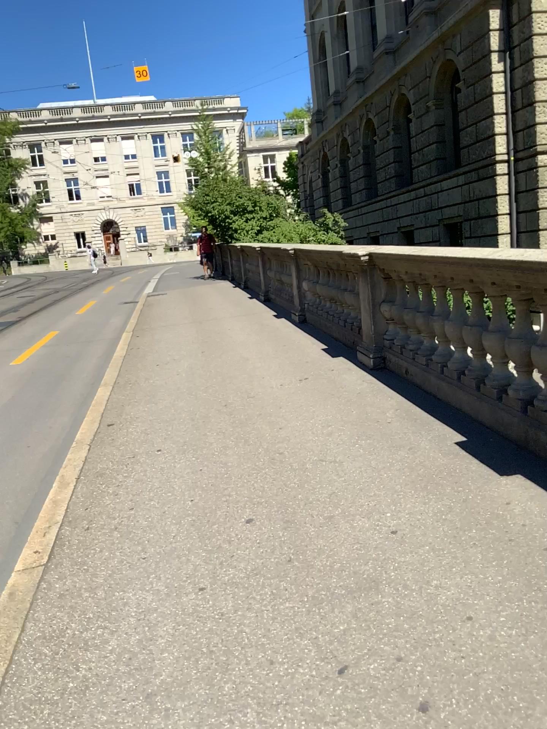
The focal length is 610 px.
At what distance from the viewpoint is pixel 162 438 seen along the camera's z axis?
14.3ft

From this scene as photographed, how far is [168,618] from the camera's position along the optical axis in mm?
2312

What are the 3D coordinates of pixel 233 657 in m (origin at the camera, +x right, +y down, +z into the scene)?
(-0.14, 1.00, 2.05)

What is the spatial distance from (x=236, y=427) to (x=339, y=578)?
2091 millimetres

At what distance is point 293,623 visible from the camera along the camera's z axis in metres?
2.19

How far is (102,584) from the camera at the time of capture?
2.59 meters

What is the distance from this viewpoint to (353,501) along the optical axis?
9.96ft

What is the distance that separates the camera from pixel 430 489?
3023 millimetres

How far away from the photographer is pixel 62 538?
3.03 m

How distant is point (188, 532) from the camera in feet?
9.68

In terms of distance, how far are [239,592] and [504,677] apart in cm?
103

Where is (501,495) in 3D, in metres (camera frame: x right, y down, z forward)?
(1.06, 0.62, 2.84)

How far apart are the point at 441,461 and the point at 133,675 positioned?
197 centimetres

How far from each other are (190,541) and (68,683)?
920mm

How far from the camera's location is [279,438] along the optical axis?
4078mm

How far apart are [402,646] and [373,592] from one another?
314 millimetres

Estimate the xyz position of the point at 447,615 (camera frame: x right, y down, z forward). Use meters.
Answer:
(0.60, 0.88, 2.11)
